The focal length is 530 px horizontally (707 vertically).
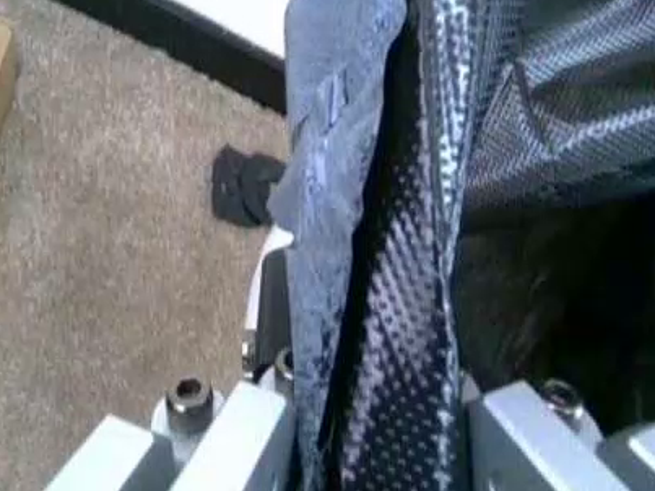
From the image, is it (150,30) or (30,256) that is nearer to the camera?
(30,256)

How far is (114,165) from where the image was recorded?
1.431ft

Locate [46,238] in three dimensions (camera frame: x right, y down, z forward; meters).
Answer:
(-0.217, -0.004, 0.391)

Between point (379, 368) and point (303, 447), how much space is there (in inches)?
0.68

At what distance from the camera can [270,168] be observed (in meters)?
0.517

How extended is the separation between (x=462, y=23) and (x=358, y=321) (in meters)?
0.039

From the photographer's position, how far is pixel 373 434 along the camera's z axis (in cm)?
8.5

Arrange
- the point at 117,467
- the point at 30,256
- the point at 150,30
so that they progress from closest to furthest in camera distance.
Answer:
1. the point at 117,467
2. the point at 30,256
3. the point at 150,30

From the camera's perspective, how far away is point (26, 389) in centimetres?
35.6

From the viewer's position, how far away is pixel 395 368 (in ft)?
0.276

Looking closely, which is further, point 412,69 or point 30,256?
point 30,256

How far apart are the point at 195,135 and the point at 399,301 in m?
0.431

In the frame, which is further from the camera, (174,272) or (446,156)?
(174,272)

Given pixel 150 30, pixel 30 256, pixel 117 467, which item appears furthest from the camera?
pixel 150 30

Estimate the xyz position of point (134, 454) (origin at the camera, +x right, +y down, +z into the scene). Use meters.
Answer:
(-0.028, 0.023, 0.075)

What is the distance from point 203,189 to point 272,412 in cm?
40.8

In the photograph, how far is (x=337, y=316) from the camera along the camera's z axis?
0.088m

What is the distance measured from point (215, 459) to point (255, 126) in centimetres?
46.6

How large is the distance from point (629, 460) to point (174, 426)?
69mm

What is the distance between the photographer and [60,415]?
1.190 ft

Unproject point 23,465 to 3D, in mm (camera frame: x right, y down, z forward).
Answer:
(-206, 112, 343)

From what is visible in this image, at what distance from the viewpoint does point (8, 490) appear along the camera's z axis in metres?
0.335

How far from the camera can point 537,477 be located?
7.3 centimetres
